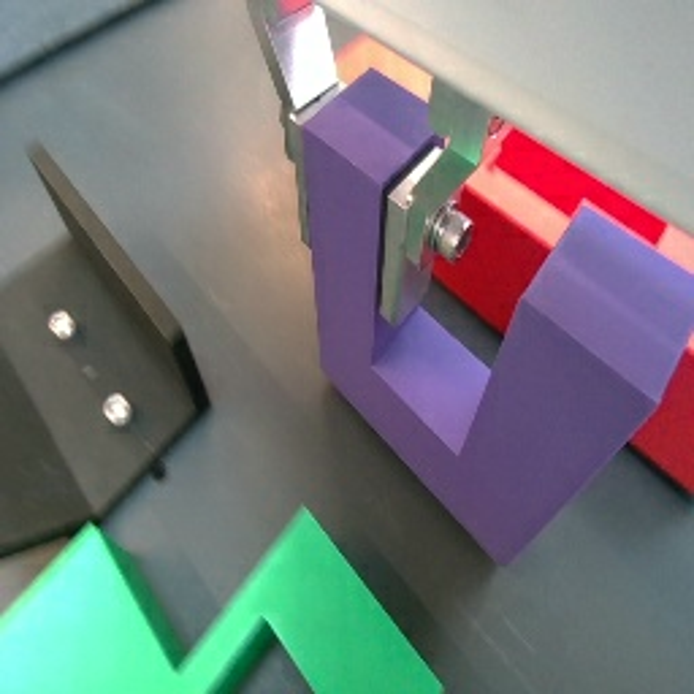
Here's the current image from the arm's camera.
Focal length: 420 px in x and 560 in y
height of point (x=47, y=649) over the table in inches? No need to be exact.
1 inch
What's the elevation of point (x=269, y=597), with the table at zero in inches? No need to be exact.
1 inch
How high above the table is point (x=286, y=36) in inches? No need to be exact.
4 inches
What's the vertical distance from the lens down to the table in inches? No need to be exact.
7 inches
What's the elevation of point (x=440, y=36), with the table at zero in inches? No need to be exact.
6 inches
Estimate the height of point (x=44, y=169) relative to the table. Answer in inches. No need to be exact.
2 inches
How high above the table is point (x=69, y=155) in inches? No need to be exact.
0 inches
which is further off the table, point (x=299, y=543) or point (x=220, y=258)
Point (x=299, y=543)
